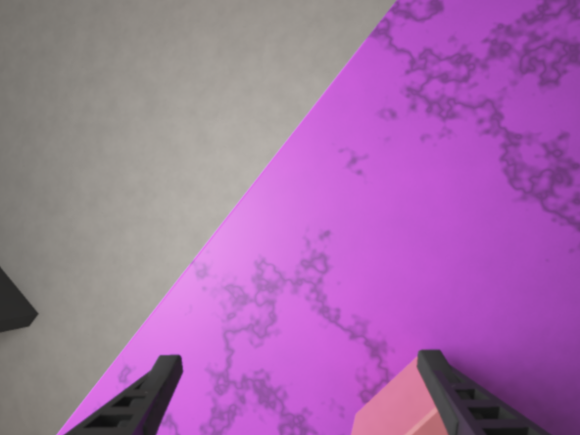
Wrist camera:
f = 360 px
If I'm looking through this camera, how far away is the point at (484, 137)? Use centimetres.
18.8

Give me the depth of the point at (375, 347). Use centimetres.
19.3

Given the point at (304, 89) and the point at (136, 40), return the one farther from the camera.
point at (136, 40)

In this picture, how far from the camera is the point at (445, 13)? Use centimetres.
19.9

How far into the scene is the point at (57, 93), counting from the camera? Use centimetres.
136.0

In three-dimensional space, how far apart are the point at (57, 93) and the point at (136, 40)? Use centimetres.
36.8

